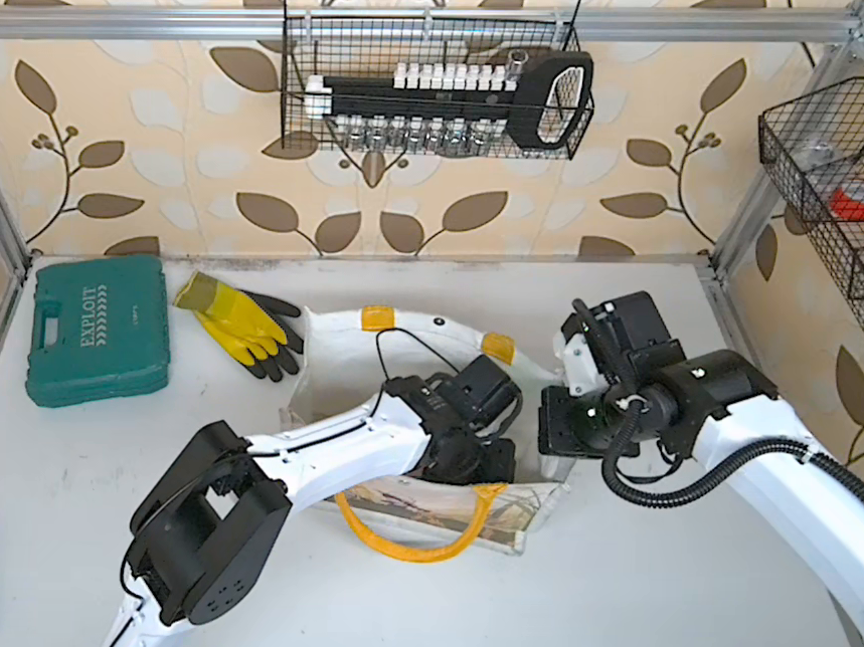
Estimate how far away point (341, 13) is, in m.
0.925
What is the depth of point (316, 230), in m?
1.226
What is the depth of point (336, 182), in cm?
114.9
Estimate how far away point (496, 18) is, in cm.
91.4
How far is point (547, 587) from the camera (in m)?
0.885
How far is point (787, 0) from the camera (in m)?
0.924
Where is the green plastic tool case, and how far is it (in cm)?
(98, 328), 107.5 cm
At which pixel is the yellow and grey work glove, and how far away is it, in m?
(255, 328), 1.109 m
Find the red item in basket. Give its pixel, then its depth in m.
(851, 202), 0.821 m
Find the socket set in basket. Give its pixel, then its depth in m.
(541, 96), 0.850 m
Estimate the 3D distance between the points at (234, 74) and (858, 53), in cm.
79.3
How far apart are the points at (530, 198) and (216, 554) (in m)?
0.846
